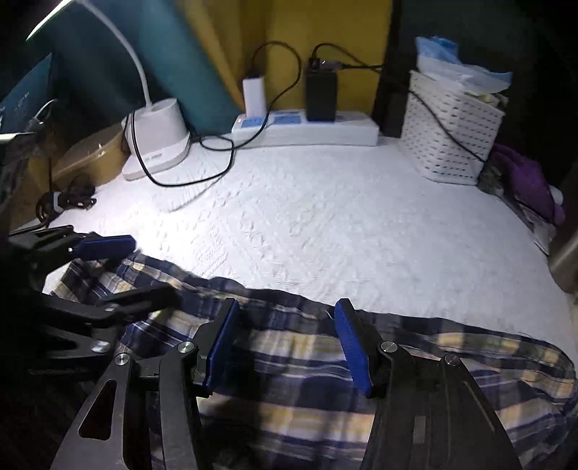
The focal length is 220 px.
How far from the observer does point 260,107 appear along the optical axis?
0.253 m

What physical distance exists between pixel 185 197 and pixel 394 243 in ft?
0.660

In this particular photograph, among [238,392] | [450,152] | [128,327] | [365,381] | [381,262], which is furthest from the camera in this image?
[450,152]

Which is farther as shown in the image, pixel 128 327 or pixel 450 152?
pixel 450 152

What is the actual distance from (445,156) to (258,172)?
0.682 ft

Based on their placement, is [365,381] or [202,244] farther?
[202,244]

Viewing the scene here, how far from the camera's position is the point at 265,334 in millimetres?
112

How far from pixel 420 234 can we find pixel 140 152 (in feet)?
1.172

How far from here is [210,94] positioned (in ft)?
0.732

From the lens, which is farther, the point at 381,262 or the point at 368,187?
the point at 368,187

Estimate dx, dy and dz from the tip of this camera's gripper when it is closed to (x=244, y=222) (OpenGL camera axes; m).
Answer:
(-0.037, 0.057, -0.054)

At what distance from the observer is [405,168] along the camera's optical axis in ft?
0.742

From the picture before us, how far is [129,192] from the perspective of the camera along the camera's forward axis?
0.222 metres

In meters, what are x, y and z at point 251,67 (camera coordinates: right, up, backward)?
(-0.047, 0.238, -0.221)

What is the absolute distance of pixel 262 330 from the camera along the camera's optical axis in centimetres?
11.3

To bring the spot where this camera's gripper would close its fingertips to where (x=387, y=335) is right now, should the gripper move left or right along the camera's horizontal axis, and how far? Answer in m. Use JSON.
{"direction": "right", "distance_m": 0.055}

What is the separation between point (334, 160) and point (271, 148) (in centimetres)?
8.0

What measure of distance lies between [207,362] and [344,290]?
101mm

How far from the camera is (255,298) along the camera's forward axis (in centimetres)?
12.3

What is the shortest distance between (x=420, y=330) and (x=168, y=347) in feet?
0.501

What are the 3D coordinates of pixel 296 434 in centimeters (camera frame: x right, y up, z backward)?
(0.4, -8.8, -7.8)

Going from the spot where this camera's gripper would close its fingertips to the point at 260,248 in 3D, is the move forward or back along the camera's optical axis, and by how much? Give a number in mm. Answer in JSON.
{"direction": "forward", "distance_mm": 38}

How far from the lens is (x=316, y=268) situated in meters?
0.156

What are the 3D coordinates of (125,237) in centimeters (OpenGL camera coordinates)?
(-13.7, 0.9, -15.4)

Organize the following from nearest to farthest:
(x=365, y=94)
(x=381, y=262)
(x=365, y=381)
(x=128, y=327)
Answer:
(x=365, y=381) → (x=128, y=327) → (x=381, y=262) → (x=365, y=94)

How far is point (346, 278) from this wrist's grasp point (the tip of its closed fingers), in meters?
0.047

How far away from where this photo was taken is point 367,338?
0.270 feet
